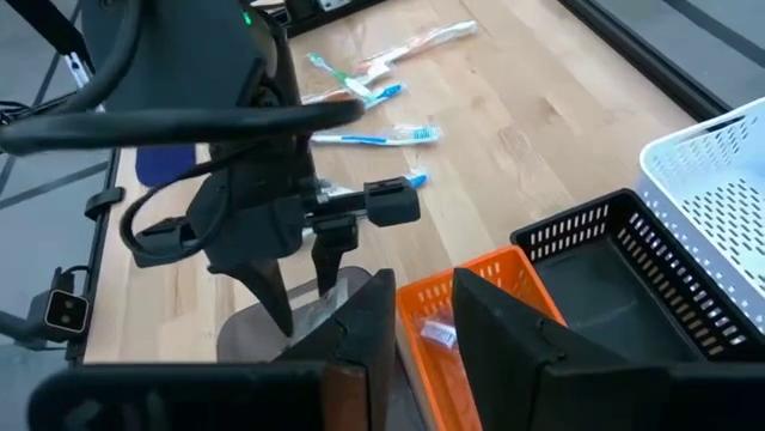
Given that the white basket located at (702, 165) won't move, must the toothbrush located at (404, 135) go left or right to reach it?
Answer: Right.
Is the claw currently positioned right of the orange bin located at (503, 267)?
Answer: No.
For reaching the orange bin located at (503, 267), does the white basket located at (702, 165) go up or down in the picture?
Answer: Down.
